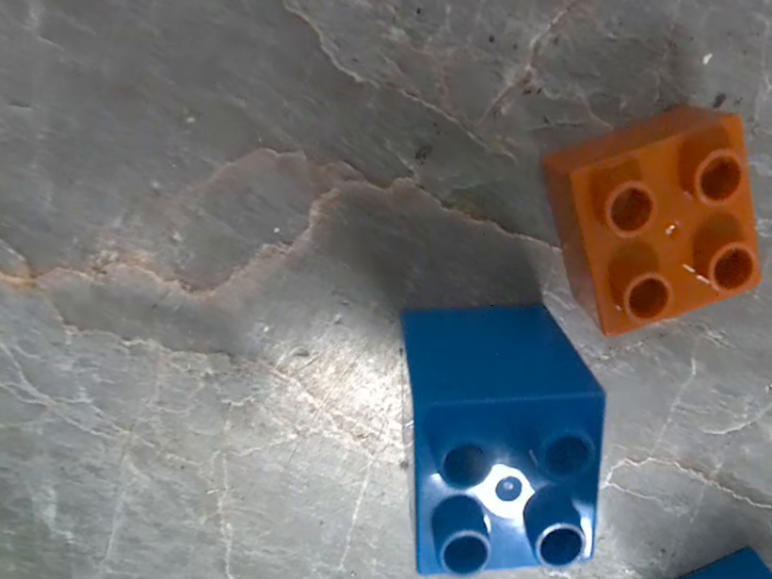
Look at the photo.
(1) How wide does the blue brick near (504, 440) measure?
Solution: 3.1 cm
(2) Sanity check: how long is the blue brick near (504, 440) really?
Solution: 4.7 cm
(3) How far from the orange brick near (651, 219) is the blue brick near (504, 440)?
Solution: 4.3 cm
